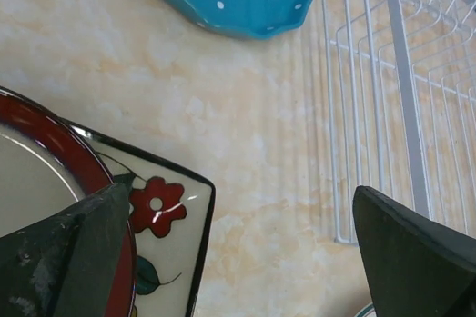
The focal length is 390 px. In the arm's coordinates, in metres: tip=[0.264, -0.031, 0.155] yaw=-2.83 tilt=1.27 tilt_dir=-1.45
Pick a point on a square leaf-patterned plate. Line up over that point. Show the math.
Square leaf-patterned plate: pixel (173, 194)
Where the gripper would land: (127, 236)
Error right in the picture ≈ 0.023 m
Error up in the picture ≈ 0.027 m
Picture right, in the arm's axes = (cos(yaw), sin(yaw)) = (cos(-2.83), sin(-2.83)) = (-0.952, -0.307)
Picture up, in the arm's axes = (-sin(yaw), cos(yaw)) = (0.307, -0.952)
Move = error right · picture right + error up · picture up = 0.023 · (-0.952, -0.307) + 0.027 · (0.307, -0.952) = (-0.014, -0.033) m
Target = tip + move = (0.264, -0.031) + (-0.014, -0.033) = (0.250, -0.064) m
Distance to move = √((-0.014)² + (-0.033)²) = 0.036 m
Already lined up (within 0.02 m)? 0.036 ≥ 0.02, so no
